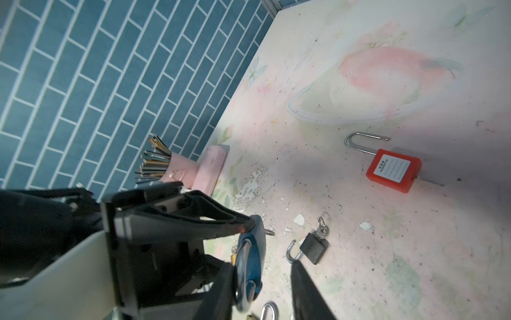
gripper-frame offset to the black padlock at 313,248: right 8.1 cm / down 13.1 cm / forward 12.4 cm
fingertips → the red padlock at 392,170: 21.2 cm
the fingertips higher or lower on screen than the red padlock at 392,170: lower
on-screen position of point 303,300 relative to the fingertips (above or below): below
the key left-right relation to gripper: right
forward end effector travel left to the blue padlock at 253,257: 1.5 cm
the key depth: 27.2 cm
